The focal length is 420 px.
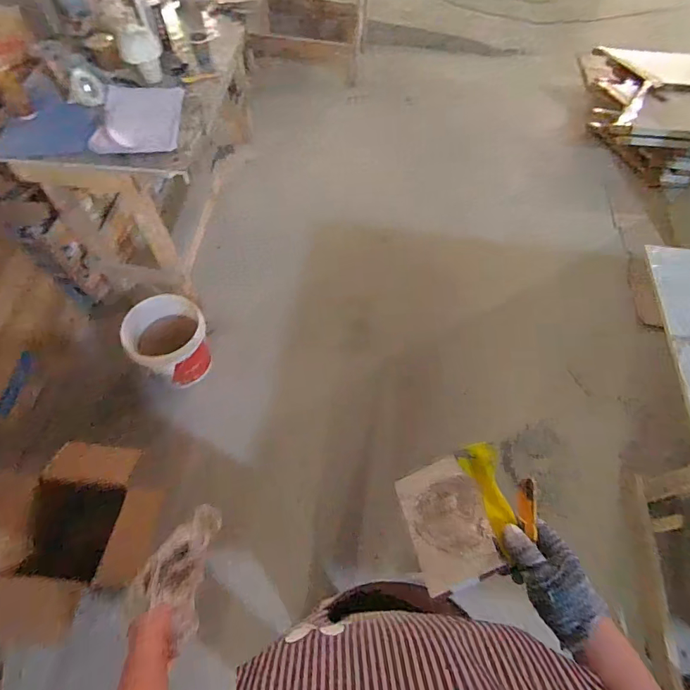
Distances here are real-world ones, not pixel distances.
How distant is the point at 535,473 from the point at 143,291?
5.397 feet

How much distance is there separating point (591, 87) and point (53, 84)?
242.2 cm

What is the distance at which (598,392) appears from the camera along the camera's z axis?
1.70m

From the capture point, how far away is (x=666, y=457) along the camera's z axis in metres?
1.49

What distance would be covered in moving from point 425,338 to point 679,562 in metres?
1.39

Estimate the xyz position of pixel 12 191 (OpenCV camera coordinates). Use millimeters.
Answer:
(-1188, -547, 1516)

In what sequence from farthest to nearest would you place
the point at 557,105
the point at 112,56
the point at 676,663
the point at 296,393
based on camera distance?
the point at 557,105, the point at 296,393, the point at 112,56, the point at 676,663

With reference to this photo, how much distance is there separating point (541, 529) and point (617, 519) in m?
1.25

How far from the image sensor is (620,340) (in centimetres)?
171.0

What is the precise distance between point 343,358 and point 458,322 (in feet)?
2.19

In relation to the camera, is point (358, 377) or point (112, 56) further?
point (358, 377)

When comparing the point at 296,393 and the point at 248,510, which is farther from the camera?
the point at 296,393

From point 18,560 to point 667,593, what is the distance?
1833 mm

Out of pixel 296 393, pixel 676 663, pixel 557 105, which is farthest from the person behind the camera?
pixel 557 105

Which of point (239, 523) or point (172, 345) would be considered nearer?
point (239, 523)

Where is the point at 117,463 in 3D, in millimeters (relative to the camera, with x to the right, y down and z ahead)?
(-688, 360, 1287)

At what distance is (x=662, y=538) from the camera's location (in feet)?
4.24

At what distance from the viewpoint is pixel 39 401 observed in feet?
4.81

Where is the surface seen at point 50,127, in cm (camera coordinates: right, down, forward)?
(-89.8, -66.4, 129.5)

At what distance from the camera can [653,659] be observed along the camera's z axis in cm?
121.6

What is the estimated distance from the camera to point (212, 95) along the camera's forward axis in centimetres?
125.4

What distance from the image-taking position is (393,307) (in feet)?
7.84

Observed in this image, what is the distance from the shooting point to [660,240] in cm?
217.3
